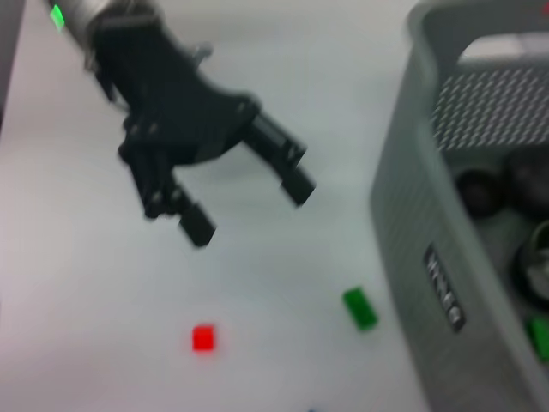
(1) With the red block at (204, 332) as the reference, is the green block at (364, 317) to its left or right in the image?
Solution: right
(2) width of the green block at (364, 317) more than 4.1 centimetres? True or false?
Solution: False.
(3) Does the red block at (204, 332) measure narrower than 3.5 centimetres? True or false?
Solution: True.
